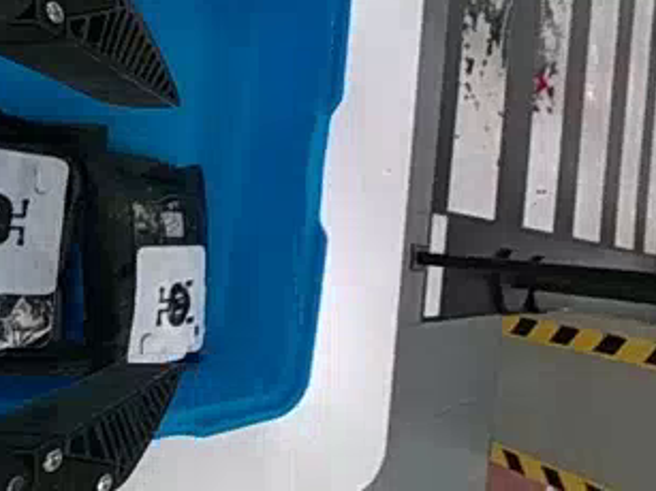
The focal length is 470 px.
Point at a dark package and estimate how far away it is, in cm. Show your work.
Pixel: (146, 214)
Endpoints: (84, 259), (206, 259)
Size in the image = 206 - 84 = 122 px
True size ≈ 6.7 cm
Distance from the camera = focal length · true size / size in the image = 470 · 6.7 / 122 = 25.8 cm
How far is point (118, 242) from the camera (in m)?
0.235
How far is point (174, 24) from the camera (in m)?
0.296
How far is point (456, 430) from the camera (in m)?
2.004
